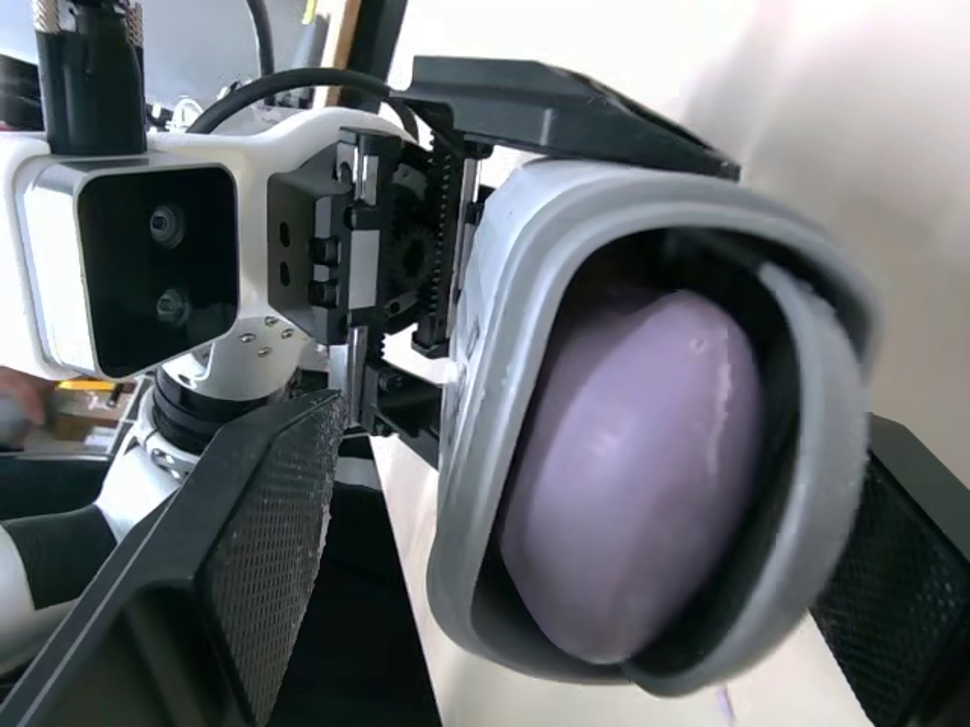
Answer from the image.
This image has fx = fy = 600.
The real width of the pale lilac oval soap bar at (635,471) is roughly 2.4 cm.
The overall length of the pale lilac oval soap bar at (635,471) works out to 4.1 cm.
